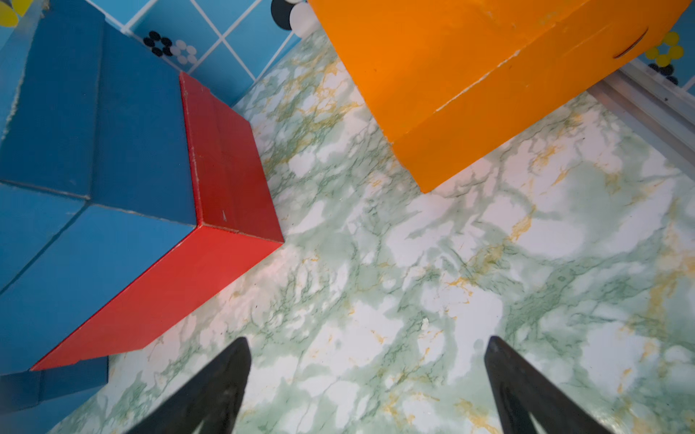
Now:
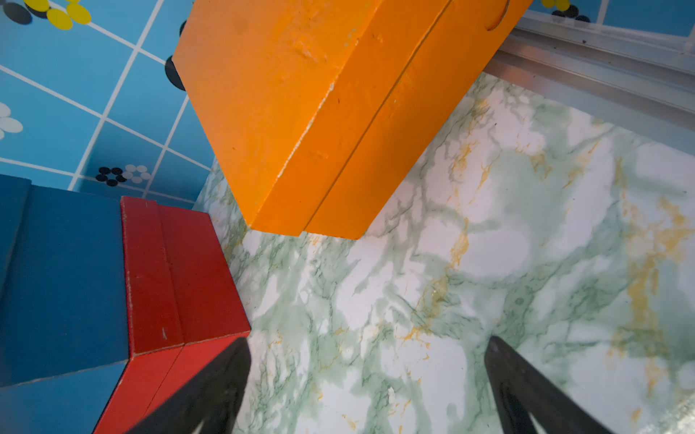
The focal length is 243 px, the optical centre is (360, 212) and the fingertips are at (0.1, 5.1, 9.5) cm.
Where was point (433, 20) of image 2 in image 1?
[596, 32]
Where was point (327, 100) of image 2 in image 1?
[507, 62]
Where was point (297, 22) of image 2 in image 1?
out of view
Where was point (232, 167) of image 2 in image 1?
[370, 85]
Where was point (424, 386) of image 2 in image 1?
[458, 322]
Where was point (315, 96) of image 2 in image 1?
[494, 55]
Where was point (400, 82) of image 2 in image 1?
[543, 75]
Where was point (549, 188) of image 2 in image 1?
[613, 202]
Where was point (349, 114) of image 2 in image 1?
[508, 81]
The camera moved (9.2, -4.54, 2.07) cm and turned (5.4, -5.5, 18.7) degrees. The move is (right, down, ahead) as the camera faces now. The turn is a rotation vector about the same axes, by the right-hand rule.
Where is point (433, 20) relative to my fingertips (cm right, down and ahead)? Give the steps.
Same point in image 1: (596, 32)
Lens distortion: small
Without the rotation = (596, 32) rotated by (-5.4, 5.5, -18.7) degrees = (553, -17)
Parallax in x = 553 - 433 = 120 px
Pixels from centre = 553 - 360 = 193 px
Depth = (focal length * move right - pixels from centre * move ahead) / parallax = (243 * 9.2 - 193 * 2.07) / 120 = (2235.6 - 399.51) / 120 = 1836.09 / 120 = 15.3 cm
Right of the camera ~ 4.6 cm
Down from the camera ~ -11.3 cm
Offset = (right, down, depth) - fingertips = (4.6, -11.3, 15.3) - (0.1, 5.1, 9.5) = (4.5, -16.4, 5.8) cm
Would closing now pinch that exact spot? no
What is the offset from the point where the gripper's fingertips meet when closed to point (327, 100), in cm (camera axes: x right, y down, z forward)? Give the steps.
Same point in image 1: (507, 62)
Lens distortion: small
Without the rotation = (507, 62) rotated by (-5.4, 5.5, -18.7) degrees = (477, 43)
Parallax in x = 477 - 327 = 150 px
Pixels from centre = 477 - 360 = 117 px
Depth = (focal length * move right - pixels from centre * move ahead) / parallax = (243 * 9.2 - 117 * 2.07) / 150 = (2235.6 - 242.19) / 150 = 1993.41 / 150 = 13.3 cm
Right of the camera ~ -1.8 cm
Down from the camera ~ -5.8 cm
Offset = (right, down, depth) - fingertips = (-1.8, -5.8, 13.3) - (0.1, 5.1, 9.5) = (-1.9, -10.9, 3.8) cm
Would closing now pinch that exact spot? no
